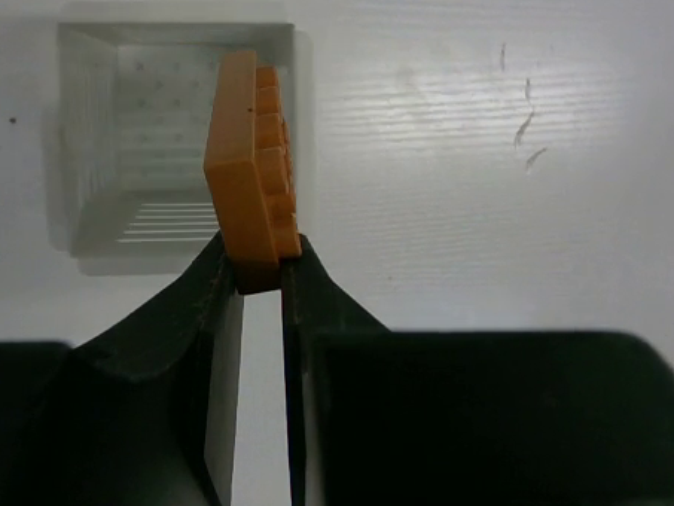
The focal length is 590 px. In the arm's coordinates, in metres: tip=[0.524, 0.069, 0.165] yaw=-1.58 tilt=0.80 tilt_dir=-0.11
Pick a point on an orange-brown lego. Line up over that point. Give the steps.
Orange-brown lego: pixel (249, 170)
Where the gripper would land: (263, 242)
Offset right in the image: about -0.005 m
Offset up in the image: about 0.022 m
Image right, in the arm's axes = (cos(yaw), sin(yaw)) = (cos(-1.58), sin(-1.58)) = (-0.009, -1.000)
Image up, in the arm's axes = (-sin(yaw), cos(yaw)) = (1.000, -0.009)
Move = offset right * image right + offset up * image up = -0.005 * (-0.009, -1.000) + 0.022 * (1.000, -0.009) = (0.022, 0.005) m
Goal = tip + move = (0.524, 0.069) + (0.022, 0.005) = (0.546, 0.074) m
Distance to move = sqrt(0.022^2 + 0.005^2) = 0.023 m
Lined up before the move (within 0.02 m)? 0.023 >= 0.02, so no
